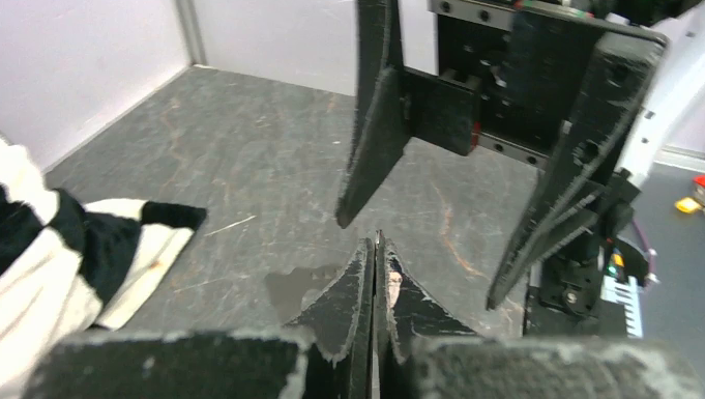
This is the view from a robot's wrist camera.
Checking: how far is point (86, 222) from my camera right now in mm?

496 mm

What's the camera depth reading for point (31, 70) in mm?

667 mm

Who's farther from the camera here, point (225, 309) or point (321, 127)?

Point (321, 127)

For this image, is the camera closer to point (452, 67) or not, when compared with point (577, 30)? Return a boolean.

False

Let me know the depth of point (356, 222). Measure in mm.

615 mm

